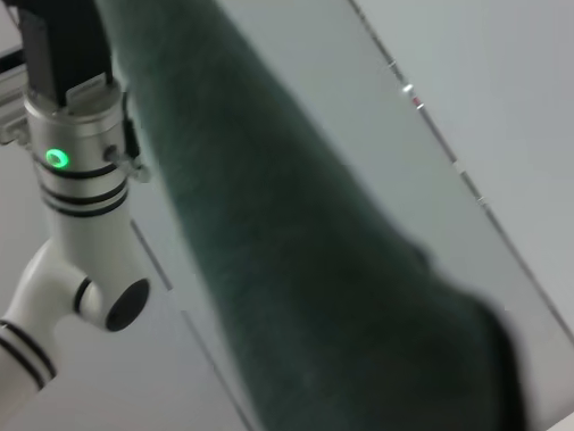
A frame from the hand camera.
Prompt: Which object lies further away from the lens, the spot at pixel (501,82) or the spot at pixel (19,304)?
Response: The spot at pixel (501,82).

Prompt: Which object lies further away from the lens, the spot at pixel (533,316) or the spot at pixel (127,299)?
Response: The spot at pixel (533,316).

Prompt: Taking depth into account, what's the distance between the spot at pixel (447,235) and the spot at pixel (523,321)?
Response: 13.9 centimetres.

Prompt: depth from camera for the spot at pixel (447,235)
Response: 85.7 centimetres.

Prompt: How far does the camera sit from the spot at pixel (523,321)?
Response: 84.9 centimetres.

